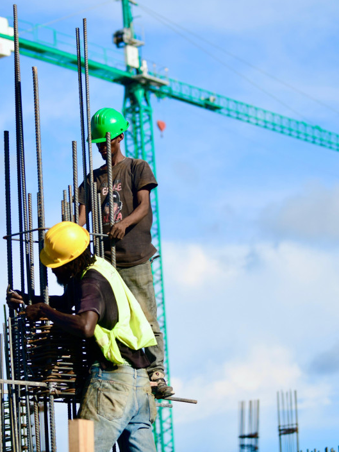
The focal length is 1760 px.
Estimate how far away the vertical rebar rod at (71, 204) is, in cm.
1557.3
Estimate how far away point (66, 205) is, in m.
15.739
